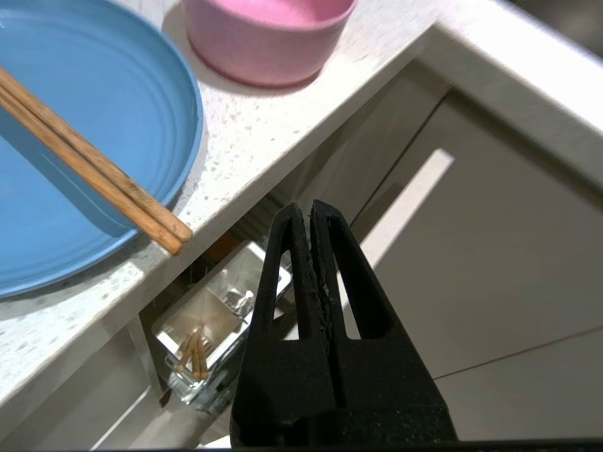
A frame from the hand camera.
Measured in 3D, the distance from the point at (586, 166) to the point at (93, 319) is 17 inches.
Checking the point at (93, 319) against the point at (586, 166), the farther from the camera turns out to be the point at (586, 166).
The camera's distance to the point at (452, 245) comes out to 23 inches.
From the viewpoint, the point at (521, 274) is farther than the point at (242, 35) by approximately 11 inches.
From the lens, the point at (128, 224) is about 8 inches away.
